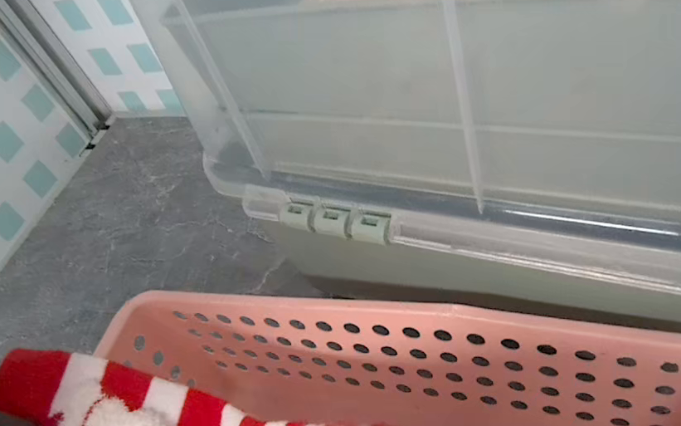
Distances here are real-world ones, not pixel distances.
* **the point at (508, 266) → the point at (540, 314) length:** 3.3 cm.
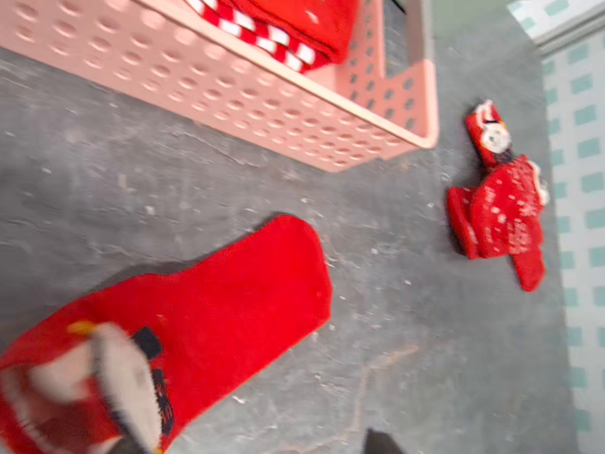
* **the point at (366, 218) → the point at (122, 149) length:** 21.3 cm.
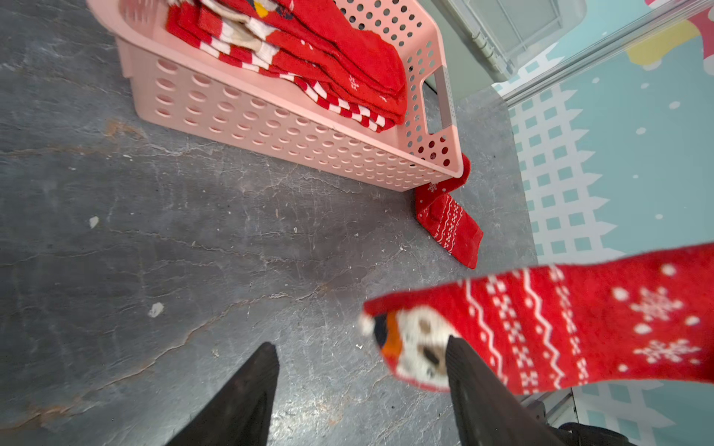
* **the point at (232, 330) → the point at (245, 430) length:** 11.6 cm.
